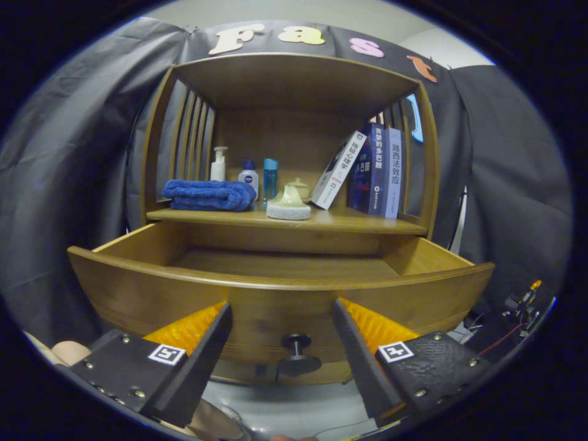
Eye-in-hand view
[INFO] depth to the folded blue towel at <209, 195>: 13.4 inches
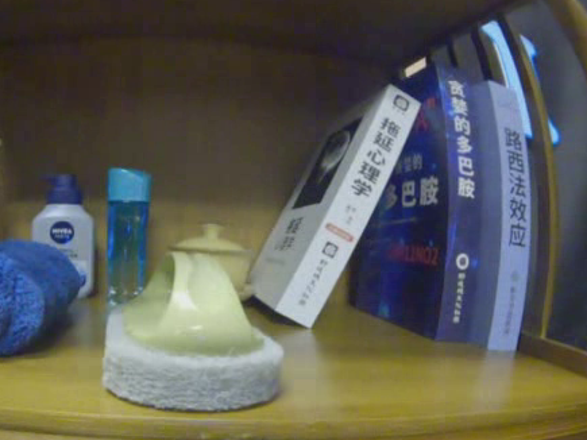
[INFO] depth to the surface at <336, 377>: 7.9 inches
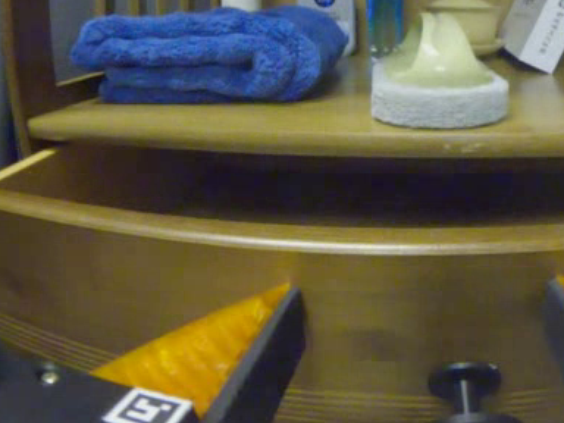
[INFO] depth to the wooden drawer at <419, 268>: 5.7 inches
